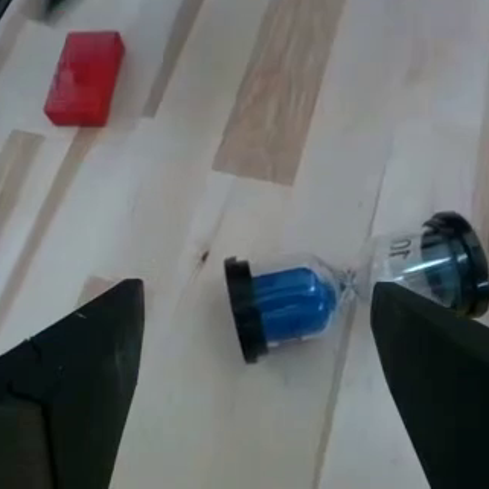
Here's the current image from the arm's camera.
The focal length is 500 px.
Does the red block at [87, 67] measure less than 2.1 centimetres from side to side? Return a boolean. -> false
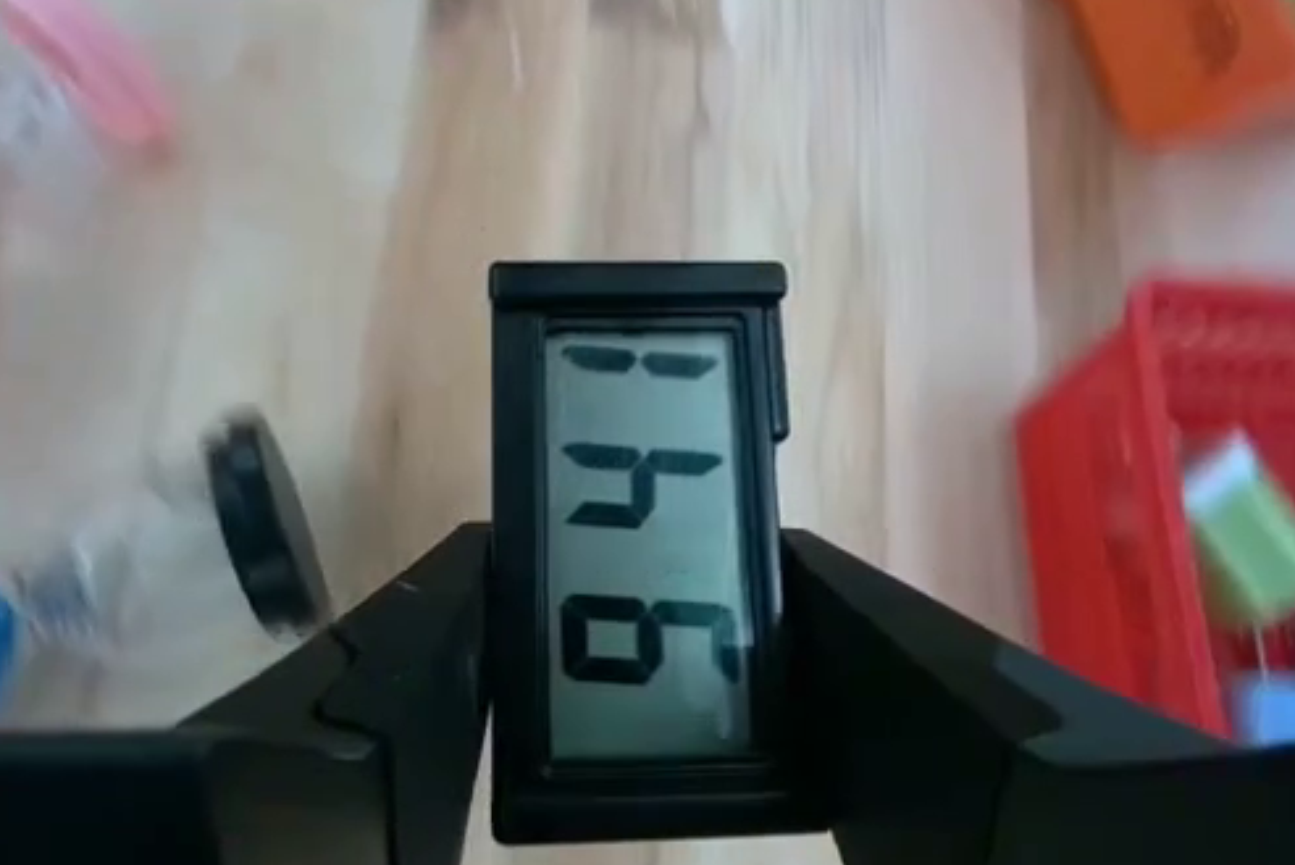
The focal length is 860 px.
Does the small black digital clock at [639, 653] measure less than 7 centimetres from side to side? Return a boolean. -> true
